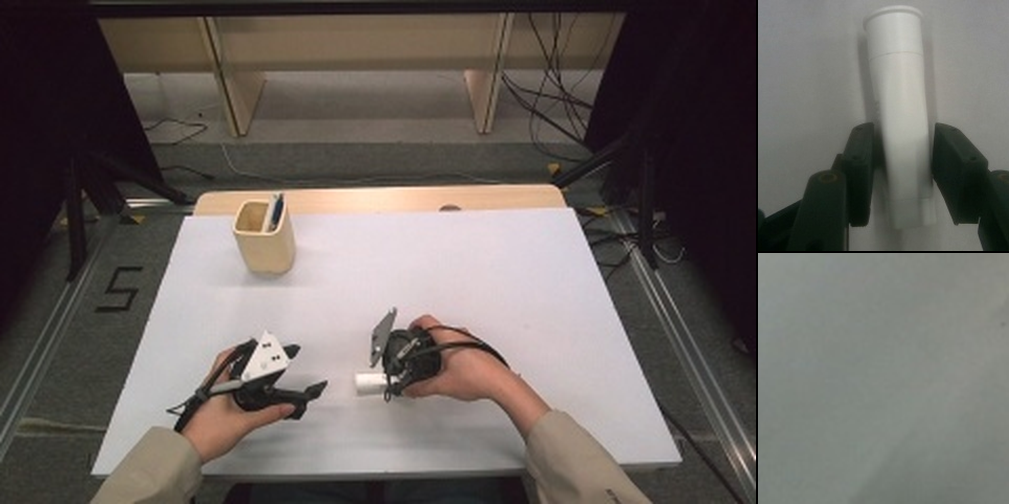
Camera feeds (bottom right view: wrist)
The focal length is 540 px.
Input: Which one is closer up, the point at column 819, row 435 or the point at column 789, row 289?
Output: point at column 819, row 435
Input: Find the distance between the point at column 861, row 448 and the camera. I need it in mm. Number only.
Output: 151
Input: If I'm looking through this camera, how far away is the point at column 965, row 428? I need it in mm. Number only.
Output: 153
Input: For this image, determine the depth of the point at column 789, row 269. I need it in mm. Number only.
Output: 190
